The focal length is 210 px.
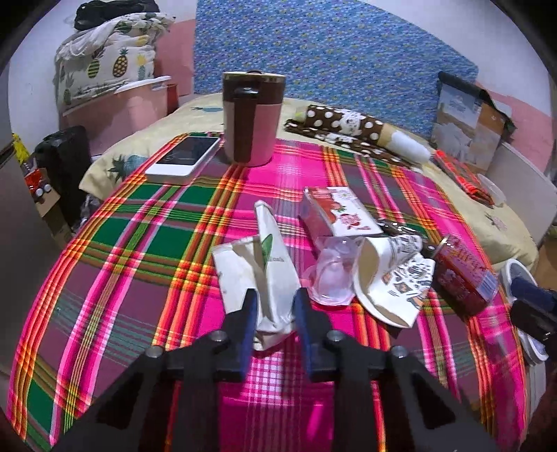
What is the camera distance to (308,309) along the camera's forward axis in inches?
3.82

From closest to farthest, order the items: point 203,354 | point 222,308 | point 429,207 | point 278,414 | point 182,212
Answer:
point 203,354, point 278,414, point 222,308, point 182,212, point 429,207

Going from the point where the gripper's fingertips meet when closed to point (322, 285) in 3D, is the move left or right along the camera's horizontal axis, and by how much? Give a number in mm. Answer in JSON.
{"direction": "right", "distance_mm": 35}

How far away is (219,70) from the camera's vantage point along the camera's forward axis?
3.222 feet

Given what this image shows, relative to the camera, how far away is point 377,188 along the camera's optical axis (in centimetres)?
30.0

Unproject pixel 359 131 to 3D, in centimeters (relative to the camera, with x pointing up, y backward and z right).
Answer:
(35.3, -59.7, 27.3)

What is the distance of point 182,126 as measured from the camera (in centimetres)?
59.9

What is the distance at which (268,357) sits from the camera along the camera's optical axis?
0.123 metres

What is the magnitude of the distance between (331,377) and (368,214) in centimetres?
15.3

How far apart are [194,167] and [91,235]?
0.502 feet

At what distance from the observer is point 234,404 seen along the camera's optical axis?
0.321 ft

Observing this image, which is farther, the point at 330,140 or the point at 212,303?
the point at 330,140

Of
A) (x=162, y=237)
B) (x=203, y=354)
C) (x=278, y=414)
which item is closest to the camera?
(x=203, y=354)

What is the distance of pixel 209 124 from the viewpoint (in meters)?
0.632

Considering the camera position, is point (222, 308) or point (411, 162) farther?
point (411, 162)

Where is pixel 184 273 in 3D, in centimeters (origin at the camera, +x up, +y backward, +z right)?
(-2.7, -15.8, -7.1)

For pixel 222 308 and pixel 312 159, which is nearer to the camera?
pixel 222 308

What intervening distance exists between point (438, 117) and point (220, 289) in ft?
5.260

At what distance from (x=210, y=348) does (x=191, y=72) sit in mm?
1512

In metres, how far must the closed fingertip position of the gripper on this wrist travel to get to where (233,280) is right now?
0.031

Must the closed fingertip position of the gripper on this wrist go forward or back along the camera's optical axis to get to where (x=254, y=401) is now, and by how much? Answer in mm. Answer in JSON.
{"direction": "back", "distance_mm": 30}

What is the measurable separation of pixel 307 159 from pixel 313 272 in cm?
23.0

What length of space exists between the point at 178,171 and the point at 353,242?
0.219 metres

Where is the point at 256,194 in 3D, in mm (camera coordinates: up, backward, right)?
(53, -244, -22)

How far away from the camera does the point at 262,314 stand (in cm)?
11.4

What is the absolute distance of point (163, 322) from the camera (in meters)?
0.127

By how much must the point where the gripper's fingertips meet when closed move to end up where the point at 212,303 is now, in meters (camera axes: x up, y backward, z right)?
(-0.010, -0.014, -0.045)
